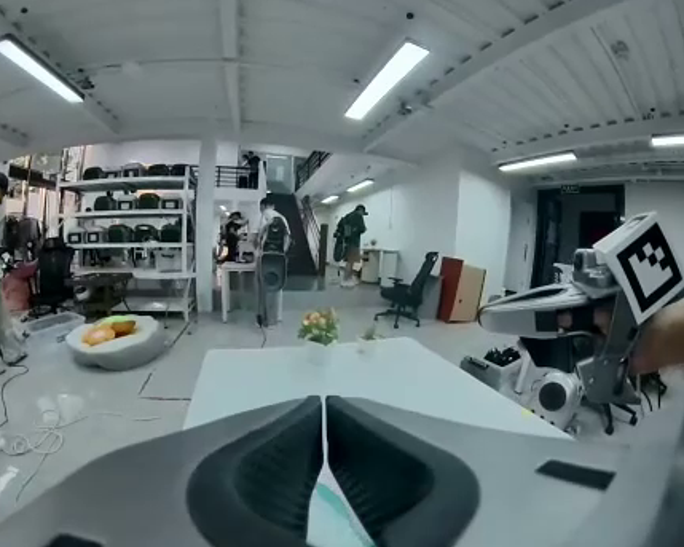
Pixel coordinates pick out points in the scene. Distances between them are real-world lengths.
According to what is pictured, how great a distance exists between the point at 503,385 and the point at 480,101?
9.585 ft

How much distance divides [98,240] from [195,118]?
7.165 feet

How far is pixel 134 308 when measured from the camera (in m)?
2.361

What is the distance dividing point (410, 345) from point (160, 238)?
3.169m

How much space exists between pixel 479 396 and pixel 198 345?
2436 mm

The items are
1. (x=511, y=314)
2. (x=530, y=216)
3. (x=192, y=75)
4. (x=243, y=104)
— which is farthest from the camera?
(x=530, y=216)

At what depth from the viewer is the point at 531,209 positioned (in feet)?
13.923

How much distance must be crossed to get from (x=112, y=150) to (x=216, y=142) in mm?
3657

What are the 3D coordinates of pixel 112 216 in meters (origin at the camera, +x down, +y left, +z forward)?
(-0.783, 2.926, 2.276)

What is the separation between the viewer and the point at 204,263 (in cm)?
313.6

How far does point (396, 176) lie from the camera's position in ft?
15.455

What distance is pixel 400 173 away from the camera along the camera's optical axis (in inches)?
180.89

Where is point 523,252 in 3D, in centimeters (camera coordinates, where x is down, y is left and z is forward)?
(-44.4, -370.7, 434.8)

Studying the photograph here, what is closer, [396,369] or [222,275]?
[396,369]

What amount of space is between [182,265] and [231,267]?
633 mm

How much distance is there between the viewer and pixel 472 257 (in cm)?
364.7

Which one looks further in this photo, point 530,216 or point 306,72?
point 530,216

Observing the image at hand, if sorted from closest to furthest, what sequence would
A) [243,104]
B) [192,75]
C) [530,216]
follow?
1. [192,75]
2. [243,104]
3. [530,216]

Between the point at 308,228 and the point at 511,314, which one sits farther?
the point at 308,228

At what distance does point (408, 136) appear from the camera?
3.386m

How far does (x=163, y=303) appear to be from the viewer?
265.7 cm

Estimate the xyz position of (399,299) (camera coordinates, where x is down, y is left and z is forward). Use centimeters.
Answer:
(37.1, -84.5, 349.1)

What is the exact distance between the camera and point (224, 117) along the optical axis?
2834mm
